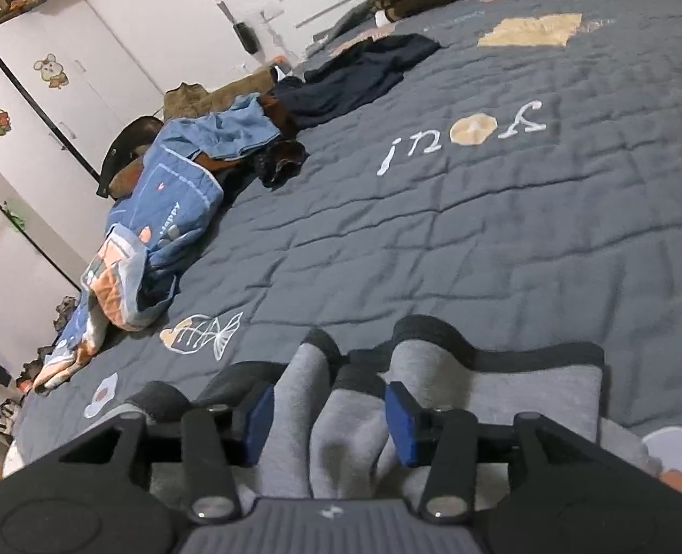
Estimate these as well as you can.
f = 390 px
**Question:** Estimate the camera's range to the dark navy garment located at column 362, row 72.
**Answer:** The camera is 0.748 meters from the dark navy garment located at column 362, row 72.

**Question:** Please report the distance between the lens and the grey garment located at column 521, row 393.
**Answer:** Roughly 0.154 meters from the viewpoint.

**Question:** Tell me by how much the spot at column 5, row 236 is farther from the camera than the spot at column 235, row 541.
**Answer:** Depth difference is 1.680 meters.

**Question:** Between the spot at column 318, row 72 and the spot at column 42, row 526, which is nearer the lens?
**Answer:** Looks like the spot at column 42, row 526.

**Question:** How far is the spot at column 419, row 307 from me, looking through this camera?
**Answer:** About 0.281 meters from the camera.

